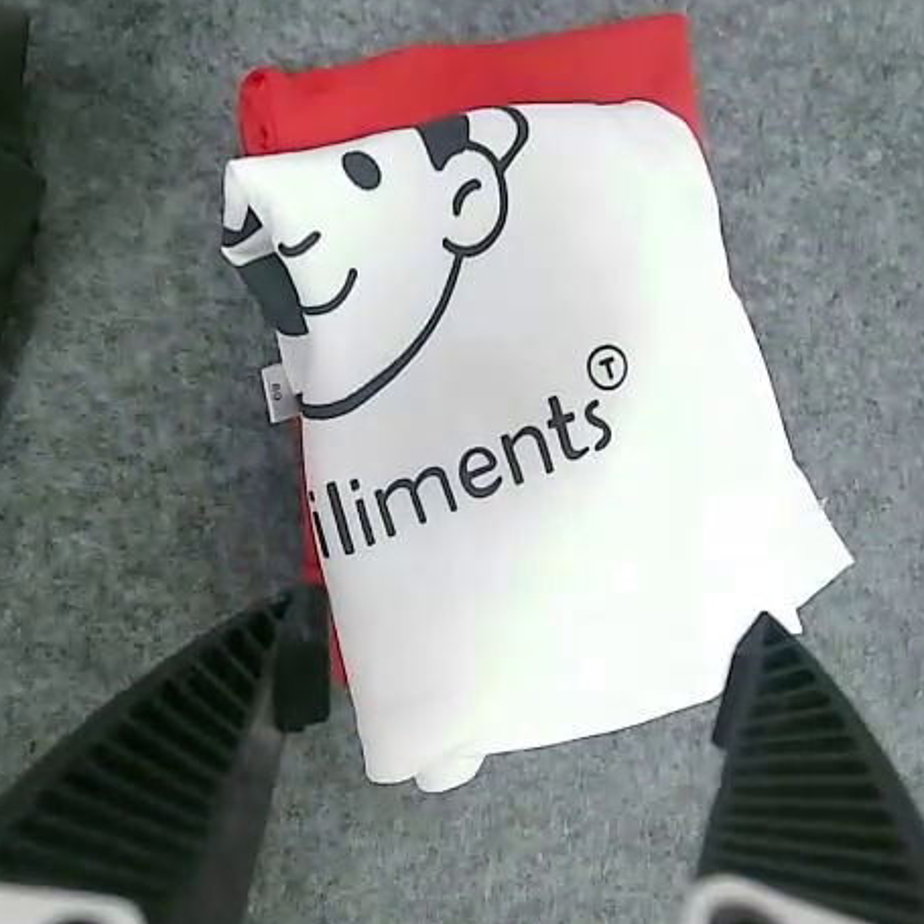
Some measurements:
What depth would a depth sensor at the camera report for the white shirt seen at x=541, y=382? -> About 23.6cm from the camera.
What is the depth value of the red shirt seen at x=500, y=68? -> Roughly 26.7cm from the viewpoint.
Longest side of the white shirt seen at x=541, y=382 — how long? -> 19.6cm.
